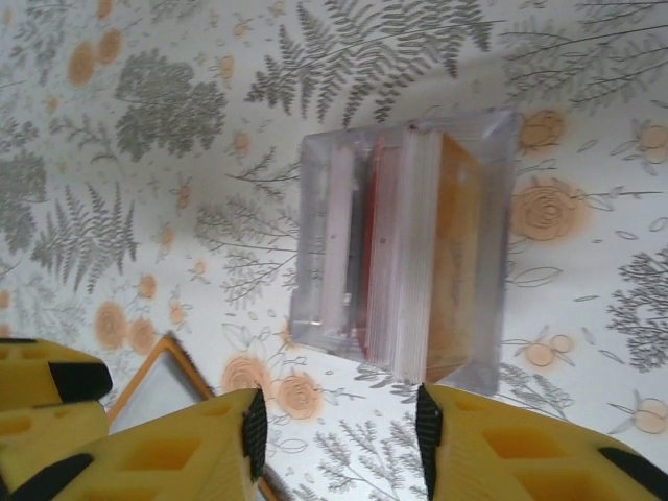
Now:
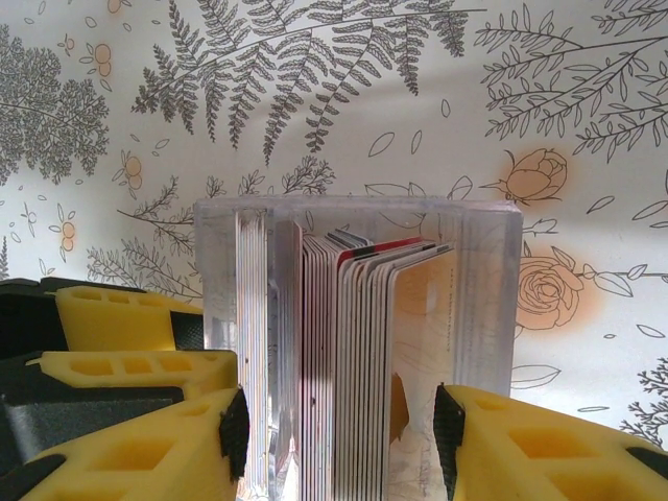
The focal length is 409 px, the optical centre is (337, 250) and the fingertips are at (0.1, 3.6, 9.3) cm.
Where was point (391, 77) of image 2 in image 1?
[438, 68]
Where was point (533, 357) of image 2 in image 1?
[540, 261]
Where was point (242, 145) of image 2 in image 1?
[327, 121]
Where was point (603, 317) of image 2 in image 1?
[592, 227]
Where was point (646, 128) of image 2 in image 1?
[617, 92]
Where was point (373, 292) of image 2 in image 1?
[426, 159]
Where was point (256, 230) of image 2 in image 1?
[347, 148]
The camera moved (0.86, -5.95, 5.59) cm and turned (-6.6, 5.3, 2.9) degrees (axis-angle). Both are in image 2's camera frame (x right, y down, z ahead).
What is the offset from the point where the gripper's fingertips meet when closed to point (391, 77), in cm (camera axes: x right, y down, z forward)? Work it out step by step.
Same point in image 1: (438, 68)
Lens distortion: small
Corrected for the turn = (438, 68) rotated by (6.6, -5.3, -2.9) degrees = (393, 8)
Disparity in y = 8 − 77 = -69 px
Pixels from centre = 8 − 250 = -242 px
Depth = (focal length × move down − pixels from centre × move ahead) ÷ disparity = (409 × (-5.95) − (-242) × 5.59) ÷ (-69) = (-2433.55 − (-1352.78)) ÷ (-69) = -1080.77 ÷ (-69) = 15.7 cm
Right of the camera = (x − centre x) × depth ÷ focal length = (391 − 337) × 15.7 ÷ 409 = 2.1 cm
Down from the camera = (y − centre y) × depth ÷ focal length = (77 − 250) × 15.7 ÷ 409 = -6.6 cm
From the fingertips = (right, down, depth) − fingertips = (2.1, -6.6, 15.7) − (0.1, 3.6, 9.3) = (2.0, -10.2, 6.4) cm
Between the fingers? no
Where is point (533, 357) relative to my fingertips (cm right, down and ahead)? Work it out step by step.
Same point in image 1: (540, 261)
Lens distortion: small
Corrected for the turn = (540, 261) rotated by (6.6, -5.3, -2.9) degrees = (495, 205)
Disparity in y = 205 − 357 = -152 px
Pixels from centre = 205 − 250 = -45 px
Depth = (focal length × move down − pixels from centre × move ahead) ÷ disparity = (409 × (-5.95) − (-45) × 5.59) ÷ (-152) = (-2433.55 − (-251.55)) ÷ (-152) = -2182 ÷ (-152) = 14.4 cm
Right of the camera ≈ 7.0 cm
Down from the camera ≈ 3.8 cm
From the fingertips = (right, down, depth) − fingertips = (7.0, 3.8, 14.4) − (0.1, 3.6, 9.3) = (6.9, 0.2, 5.1) cm
Between the fingers? no
